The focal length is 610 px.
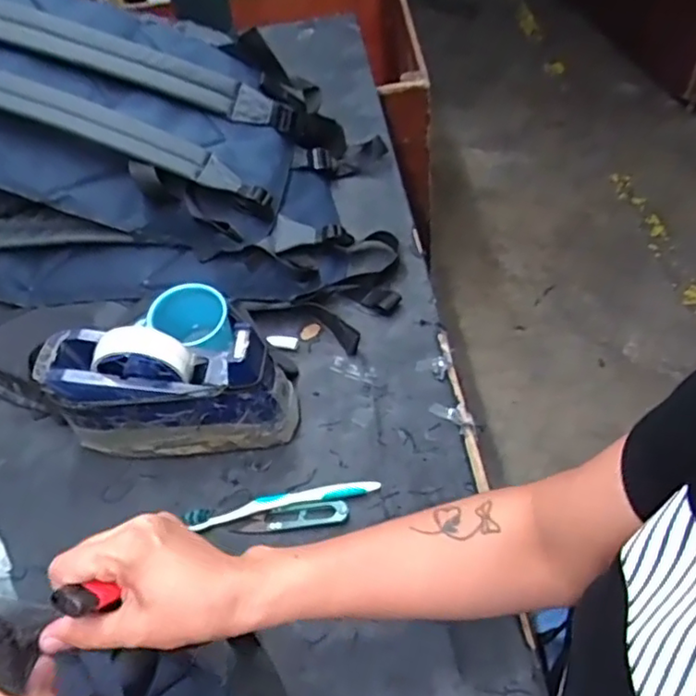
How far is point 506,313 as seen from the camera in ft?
5.62

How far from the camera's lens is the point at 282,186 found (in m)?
0.75

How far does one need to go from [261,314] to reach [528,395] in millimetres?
1051

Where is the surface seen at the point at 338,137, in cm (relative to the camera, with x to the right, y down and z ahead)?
(-1.3, -29.4, 86.0)

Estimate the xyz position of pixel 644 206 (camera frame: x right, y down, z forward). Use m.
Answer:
(0.973, -0.464, 1.996)

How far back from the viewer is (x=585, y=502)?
1.128ft

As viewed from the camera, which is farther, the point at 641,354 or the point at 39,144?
the point at 641,354

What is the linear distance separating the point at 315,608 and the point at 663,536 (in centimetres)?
19.7

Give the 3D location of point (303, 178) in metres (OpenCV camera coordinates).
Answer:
(-0.057, -0.217, 0.792)

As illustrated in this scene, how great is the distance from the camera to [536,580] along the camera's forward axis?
0.38 metres

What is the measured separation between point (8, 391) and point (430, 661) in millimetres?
501

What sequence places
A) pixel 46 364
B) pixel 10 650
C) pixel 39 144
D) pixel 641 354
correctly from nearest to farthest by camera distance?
pixel 10 650, pixel 46 364, pixel 39 144, pixel 641 354

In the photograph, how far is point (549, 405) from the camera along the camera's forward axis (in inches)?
60.67

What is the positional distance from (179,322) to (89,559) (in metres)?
0.34

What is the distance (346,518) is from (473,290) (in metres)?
1.30

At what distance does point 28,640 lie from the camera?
345 mm

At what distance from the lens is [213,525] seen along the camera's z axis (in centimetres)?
53.1

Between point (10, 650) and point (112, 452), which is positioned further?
point (112, 452)

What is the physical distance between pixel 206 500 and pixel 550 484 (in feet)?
1.04

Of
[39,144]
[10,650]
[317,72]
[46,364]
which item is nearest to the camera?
[10,650]

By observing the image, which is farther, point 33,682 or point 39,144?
point 39,144

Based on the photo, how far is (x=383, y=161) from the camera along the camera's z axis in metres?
0.84

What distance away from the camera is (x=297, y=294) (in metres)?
0.68
